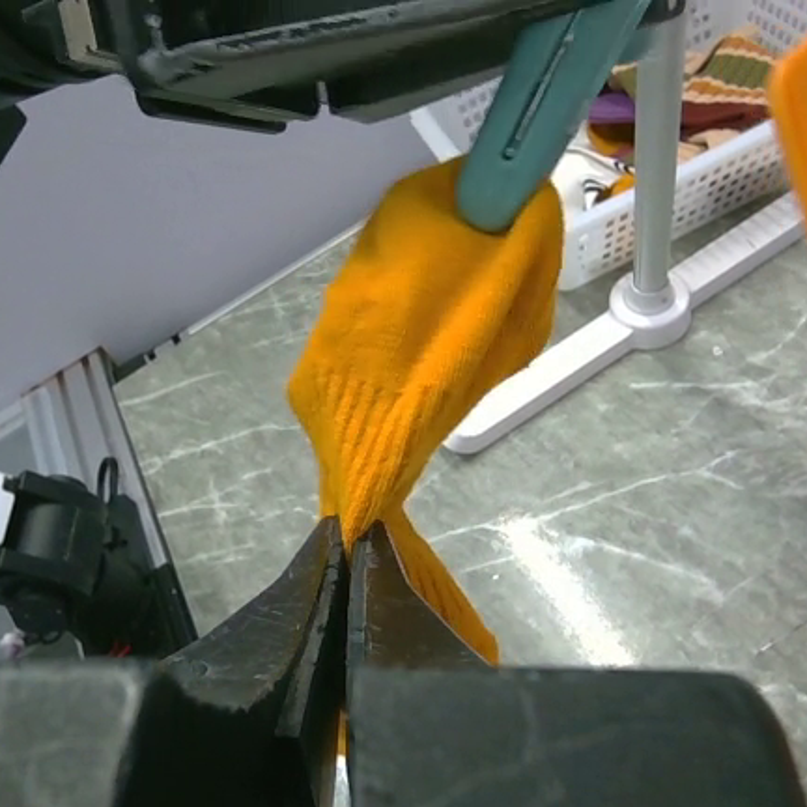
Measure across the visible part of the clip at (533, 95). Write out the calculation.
Actual size ≈ 1.6 cm
Edges: (503, 77), (578, 123)
Apparent size = √((578 − 503)² + (123 − 77)²) = 88 px
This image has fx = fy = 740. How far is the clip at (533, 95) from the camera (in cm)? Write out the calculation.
Depth = focal length × actual size ÷ apparent size = 740 × 1.6 ÷ 88 = 13.5 cm
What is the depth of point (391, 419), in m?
0.130
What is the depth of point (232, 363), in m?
0.679
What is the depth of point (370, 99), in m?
0.169
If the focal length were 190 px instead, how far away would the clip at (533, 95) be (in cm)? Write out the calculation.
Depth = focal length × actual size ÷ apparent size = 190 × 1.6 ÷ 88 = 3.5 cm
